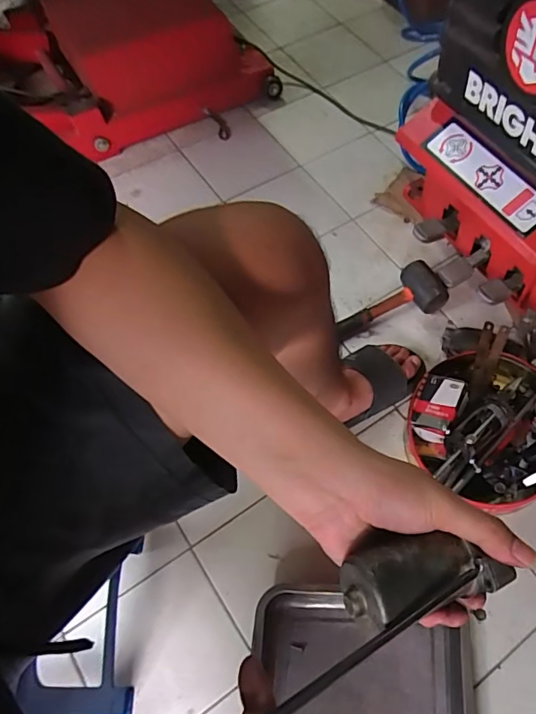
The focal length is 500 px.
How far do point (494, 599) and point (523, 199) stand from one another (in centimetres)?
60.1

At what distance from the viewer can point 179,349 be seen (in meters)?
0.306

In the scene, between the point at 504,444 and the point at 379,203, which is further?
the point at 379,203

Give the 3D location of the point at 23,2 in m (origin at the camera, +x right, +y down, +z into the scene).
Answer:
(-0.523, -0.798, 1.350)

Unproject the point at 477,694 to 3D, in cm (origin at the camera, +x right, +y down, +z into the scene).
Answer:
(28.7, 46.3, 59.9)

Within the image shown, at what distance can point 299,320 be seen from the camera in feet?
1.405

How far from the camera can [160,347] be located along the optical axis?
31.1 cm

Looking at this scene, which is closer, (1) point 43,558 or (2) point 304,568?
(1) point 43,558

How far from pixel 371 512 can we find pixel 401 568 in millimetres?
36

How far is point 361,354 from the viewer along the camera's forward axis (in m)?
0.841

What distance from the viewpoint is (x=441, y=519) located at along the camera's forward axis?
10.67 inches

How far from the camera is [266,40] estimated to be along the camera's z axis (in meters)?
1.356

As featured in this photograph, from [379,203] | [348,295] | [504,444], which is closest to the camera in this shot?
[504,444]

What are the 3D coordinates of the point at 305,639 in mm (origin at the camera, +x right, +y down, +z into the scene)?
(60, 401, 672)

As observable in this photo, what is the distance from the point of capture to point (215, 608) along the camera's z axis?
72.4cm

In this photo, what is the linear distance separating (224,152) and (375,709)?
3.597 ft

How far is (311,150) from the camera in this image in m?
1.186

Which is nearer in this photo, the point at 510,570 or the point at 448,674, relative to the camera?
the point at 510,570

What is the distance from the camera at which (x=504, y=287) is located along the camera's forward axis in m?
0.827

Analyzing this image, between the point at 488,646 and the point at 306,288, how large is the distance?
0.582m

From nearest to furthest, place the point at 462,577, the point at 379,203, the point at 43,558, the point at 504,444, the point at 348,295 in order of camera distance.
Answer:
the point at 462,577 → the point at 43,558 → the point at 504,444 → the point at 348,295 → the point at 379,203

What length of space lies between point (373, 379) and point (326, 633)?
1.269ft

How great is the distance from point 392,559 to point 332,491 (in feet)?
0.170
